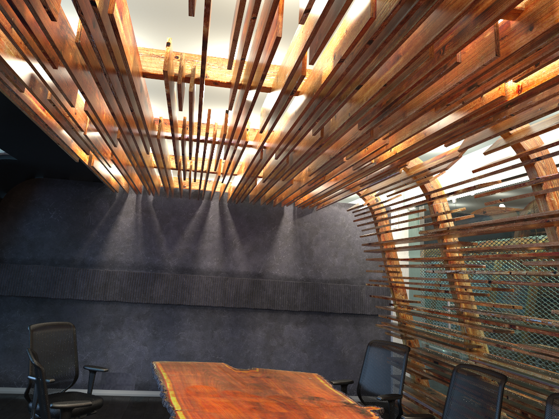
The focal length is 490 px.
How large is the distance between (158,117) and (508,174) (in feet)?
13.7

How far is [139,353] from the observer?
7692 mm

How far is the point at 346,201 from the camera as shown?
11.5m

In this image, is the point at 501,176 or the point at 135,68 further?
the point at 501,176

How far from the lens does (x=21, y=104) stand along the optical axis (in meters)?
3.57

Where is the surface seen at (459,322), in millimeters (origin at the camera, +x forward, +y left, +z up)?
(4902, -1724, -1069)

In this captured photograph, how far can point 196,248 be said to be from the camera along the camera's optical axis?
8.00 metres

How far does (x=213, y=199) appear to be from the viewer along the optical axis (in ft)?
26.7

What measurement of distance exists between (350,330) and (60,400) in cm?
465

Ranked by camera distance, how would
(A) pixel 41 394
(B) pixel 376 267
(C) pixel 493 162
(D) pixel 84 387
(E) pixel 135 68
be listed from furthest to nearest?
(B) pixel 376 267, (D) pixel 84 387, (C) pixel 493 162, (A) pixel 41 394, (E) pixel 135 68

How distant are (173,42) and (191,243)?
4.67 metres

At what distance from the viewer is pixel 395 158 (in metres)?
4.44

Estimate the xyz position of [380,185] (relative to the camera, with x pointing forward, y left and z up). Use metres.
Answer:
(5.89, -1.21, 0.29)

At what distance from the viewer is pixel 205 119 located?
574 centimetres

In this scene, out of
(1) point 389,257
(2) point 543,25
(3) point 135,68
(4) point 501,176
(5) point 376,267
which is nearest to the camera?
(2) point 543,25

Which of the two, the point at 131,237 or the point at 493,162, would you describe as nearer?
the point at 493,162

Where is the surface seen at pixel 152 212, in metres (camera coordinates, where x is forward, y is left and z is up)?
(7.94, 2.03, -0.03)

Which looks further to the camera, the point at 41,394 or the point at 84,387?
the point at 84,387

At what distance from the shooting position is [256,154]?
456cm

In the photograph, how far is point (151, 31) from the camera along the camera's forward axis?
3575 millimetres

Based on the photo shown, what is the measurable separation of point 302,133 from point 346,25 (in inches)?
62.7

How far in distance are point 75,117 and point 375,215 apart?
3.92 meters

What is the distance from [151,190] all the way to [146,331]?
216 centimetres
